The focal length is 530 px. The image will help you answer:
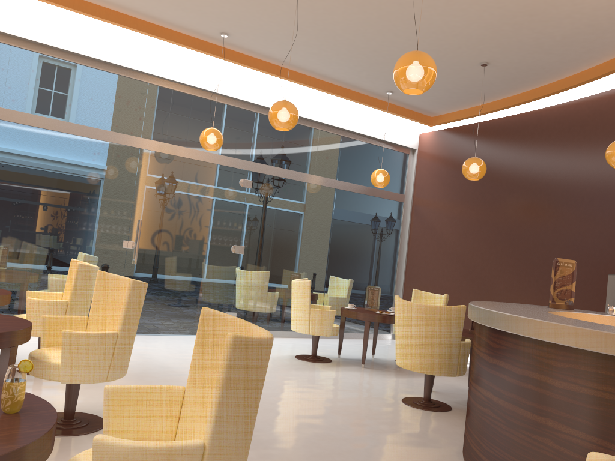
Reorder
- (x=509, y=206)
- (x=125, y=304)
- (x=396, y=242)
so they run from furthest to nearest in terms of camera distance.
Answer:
(x=396, y=242) > (x=509, y=206) > (x=125, y=304)

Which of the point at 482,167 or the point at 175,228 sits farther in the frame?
the point at 175,228

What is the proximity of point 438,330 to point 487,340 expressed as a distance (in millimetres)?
1639

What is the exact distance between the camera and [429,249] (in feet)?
30.4

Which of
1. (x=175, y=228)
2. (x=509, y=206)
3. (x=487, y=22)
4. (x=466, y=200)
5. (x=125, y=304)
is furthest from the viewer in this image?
(x=466, y=200)

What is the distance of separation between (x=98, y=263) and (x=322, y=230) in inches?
139

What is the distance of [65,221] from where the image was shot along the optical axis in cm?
667

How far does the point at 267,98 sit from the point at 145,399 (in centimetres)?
648

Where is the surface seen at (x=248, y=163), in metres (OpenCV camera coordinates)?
(-0.89, -1.01, 8.02)

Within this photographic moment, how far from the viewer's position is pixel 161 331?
735cm

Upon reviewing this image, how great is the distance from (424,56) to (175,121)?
184 inches

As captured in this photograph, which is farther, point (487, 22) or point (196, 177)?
point (196, 177)

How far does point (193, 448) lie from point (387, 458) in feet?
7.64

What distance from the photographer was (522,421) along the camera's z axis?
9.17 ft

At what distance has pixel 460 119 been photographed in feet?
28.9

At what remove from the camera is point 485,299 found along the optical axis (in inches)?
320

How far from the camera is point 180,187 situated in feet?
24.5

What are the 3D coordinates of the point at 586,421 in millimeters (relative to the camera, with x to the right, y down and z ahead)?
(1297, 886, 2476)

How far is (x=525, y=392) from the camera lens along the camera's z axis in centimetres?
279

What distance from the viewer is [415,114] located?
9.16m

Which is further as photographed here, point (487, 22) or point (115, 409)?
point (487, 22)

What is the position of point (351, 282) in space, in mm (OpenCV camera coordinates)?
(757, 890, 9129)

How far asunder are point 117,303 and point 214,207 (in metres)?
3.94
